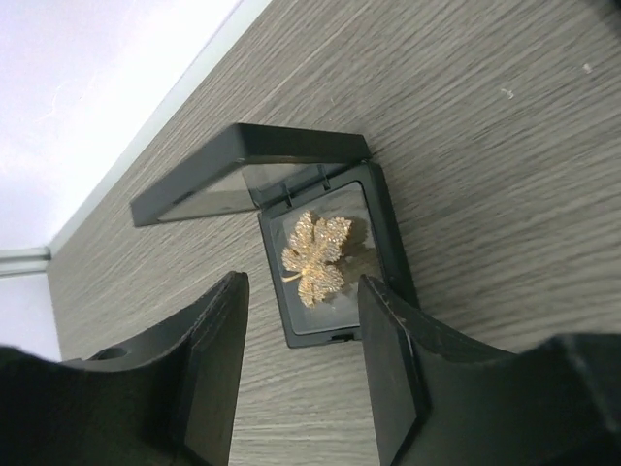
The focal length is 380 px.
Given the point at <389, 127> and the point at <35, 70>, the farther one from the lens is the point at <35, 70>.
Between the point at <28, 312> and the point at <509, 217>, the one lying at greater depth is the point at <28, 312>.
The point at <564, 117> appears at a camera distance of eleven centimetres.
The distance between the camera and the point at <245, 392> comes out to twenty-two centimetres.
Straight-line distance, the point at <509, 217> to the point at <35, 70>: twenty-six centimetres.
